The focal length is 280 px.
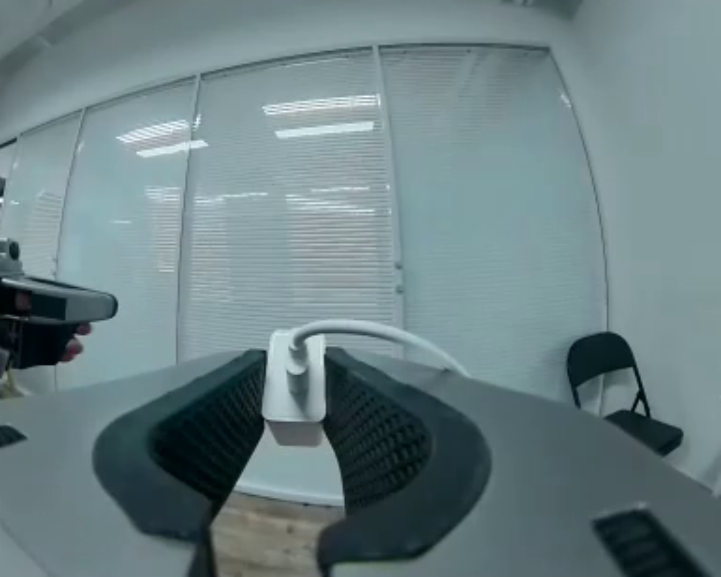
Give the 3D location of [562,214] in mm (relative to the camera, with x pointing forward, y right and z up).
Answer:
(1317, 1044, 313)

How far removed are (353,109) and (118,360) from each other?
6.461ft

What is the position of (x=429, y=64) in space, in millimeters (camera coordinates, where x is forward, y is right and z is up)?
(1261, 447, 1190)

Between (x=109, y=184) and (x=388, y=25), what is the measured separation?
205.0cm

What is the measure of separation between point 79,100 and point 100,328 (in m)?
1.851

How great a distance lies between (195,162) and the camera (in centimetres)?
127.0

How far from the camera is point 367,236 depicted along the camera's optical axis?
51.42 inches

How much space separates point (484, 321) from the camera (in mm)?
1344

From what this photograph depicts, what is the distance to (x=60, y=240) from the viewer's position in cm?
128.4

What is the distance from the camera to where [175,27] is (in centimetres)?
116.6

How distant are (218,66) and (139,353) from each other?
5.895ft

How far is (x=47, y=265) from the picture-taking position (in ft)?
4.246

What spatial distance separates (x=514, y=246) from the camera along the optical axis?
1.325 meters

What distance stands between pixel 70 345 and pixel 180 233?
4.370ft

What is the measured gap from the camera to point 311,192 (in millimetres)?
1290

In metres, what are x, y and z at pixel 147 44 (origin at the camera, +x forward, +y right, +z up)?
(1.173, -1.532, 1.738)

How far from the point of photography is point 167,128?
125.3 centimetres

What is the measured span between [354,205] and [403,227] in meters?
0.251
